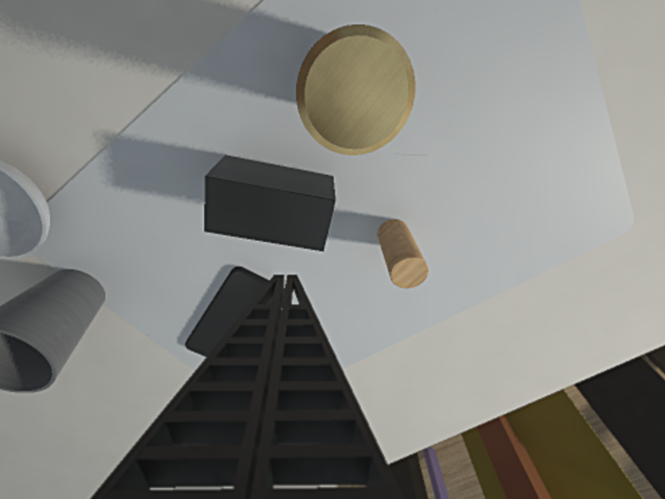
Between the block located at (269, 203) and the spot at pixel (471, 229), the greater distance from the camera belongs to the spot at pixel (471, 229).
Between the cup located at (31, 321) and the can located at (356, 89), the greater distance from the camera belongs to the cup.
Between the spot at pixel (652, 452) and the phone located at (225, 309), the greater distance from the camera belongs to the spot at pixel (652, 452).
Between the spot at pixel (357, 357) and the spot at pixel (652, 189), the greater distance from the camera belongs to the spot at pixel (357, 357).
Between the spot at pixel (134, 204) and the spot at pixel (326, 221), the greater distance from the camera belongs to the spot at pixel (134, 204).
